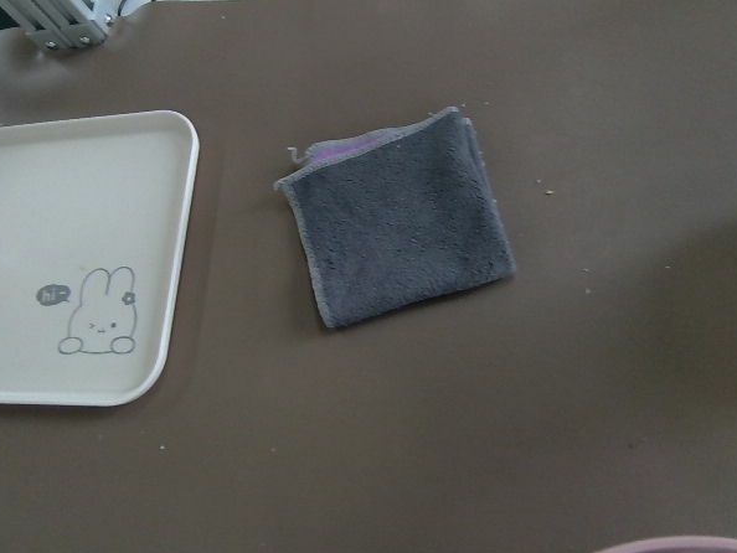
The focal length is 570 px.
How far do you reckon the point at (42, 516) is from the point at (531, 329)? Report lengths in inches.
approximately 13.0 inches

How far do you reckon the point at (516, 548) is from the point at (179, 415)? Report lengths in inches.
approximately 8.5 inches

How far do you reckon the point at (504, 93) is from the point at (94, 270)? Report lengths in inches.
approximately 12.4 inches

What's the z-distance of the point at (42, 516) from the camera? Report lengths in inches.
approximately 14.3 inches

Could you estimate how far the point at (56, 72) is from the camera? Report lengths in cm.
approximately 48.7 centimeters

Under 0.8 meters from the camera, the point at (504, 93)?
yes

